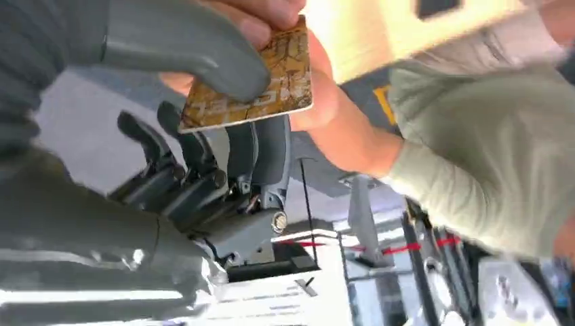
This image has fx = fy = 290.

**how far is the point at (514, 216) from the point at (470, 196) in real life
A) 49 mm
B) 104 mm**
B

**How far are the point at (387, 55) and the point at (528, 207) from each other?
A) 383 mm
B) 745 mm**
A

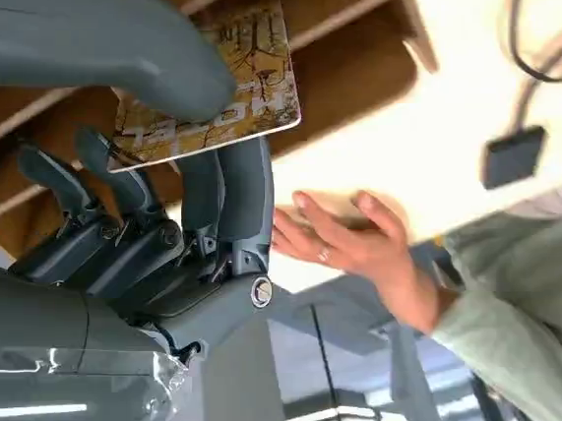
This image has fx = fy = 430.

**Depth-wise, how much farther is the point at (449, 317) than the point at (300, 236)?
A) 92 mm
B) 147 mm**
A

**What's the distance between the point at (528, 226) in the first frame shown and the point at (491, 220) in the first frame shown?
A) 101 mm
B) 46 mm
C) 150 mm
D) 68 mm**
D

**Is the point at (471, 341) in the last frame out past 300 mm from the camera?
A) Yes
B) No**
A

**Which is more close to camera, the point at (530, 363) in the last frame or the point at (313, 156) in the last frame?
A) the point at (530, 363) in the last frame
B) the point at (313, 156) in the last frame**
B

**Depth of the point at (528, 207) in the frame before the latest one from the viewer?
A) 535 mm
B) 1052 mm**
A

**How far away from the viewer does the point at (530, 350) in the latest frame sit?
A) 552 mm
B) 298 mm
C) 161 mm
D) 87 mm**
A

